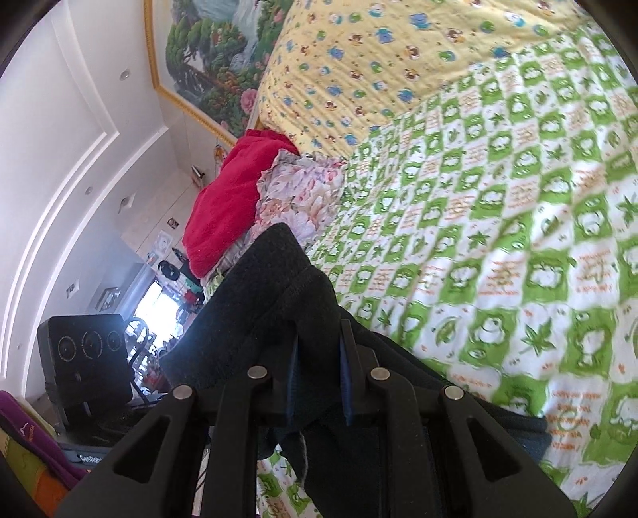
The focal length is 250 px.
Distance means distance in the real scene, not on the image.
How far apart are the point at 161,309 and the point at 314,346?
5091mm

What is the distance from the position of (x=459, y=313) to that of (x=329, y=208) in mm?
479

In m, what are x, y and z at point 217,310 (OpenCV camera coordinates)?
(-0.048, 0.023, 0.111)

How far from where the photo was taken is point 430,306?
20.2 centimetres

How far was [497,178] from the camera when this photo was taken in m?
0.204

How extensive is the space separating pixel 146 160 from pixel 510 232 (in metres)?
2.739

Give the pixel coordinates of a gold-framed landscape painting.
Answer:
(215,59)

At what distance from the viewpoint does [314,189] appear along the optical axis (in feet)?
2.013

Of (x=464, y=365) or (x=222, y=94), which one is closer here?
(x=464, y=365)

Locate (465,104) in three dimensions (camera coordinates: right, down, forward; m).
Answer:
(0.223, -0.237, 0.260)

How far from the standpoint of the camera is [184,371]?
106mm

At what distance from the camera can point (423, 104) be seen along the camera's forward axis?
0.354 metres

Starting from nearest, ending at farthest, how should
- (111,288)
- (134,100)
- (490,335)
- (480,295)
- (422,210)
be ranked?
1. (490,335)
2. (480,295)
3. (422,210)
4. (134,100)
5. (111,288)

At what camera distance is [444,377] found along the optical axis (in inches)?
5.75

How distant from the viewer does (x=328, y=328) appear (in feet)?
0.381

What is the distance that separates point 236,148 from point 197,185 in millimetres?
2269

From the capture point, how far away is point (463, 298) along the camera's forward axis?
0.572 feet

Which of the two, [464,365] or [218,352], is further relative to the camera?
[464,365]
